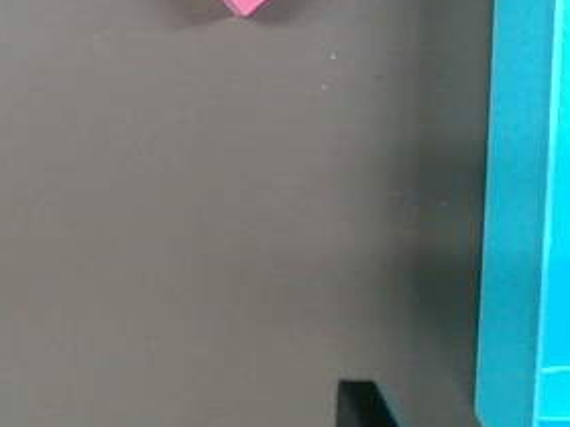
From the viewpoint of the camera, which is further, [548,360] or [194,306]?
[548,360]

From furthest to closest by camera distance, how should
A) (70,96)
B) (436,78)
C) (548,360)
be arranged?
(548,360) > (436,78) > (70,96)

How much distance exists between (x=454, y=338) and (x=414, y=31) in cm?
19.8

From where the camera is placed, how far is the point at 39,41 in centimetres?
45.3

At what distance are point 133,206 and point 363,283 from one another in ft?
0.503

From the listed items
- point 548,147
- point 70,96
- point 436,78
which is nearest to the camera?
point 548,147

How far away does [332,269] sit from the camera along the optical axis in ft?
1.691

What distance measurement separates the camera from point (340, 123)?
0.492 metres

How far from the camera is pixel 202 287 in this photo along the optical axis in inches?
19.93

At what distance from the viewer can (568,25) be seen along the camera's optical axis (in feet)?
1.628

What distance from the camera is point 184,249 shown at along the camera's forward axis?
19.62 inches

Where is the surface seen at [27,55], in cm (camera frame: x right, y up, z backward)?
(-15.5, 9.5, -45.4)

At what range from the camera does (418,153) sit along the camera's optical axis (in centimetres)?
50.4

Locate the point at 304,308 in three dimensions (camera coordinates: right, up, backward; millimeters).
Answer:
(10, -59, -519)

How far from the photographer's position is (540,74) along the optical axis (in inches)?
16.34

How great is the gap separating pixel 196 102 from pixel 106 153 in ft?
0.208

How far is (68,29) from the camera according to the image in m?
0.454

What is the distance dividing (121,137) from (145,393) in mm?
168

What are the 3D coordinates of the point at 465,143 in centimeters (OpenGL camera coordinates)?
(11.0, 4.5, -50.7)

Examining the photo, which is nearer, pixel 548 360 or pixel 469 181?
pixel 469 181

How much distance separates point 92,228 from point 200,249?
69 mm

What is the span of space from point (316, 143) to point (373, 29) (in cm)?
7.7

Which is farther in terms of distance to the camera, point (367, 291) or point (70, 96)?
point (367, 291)
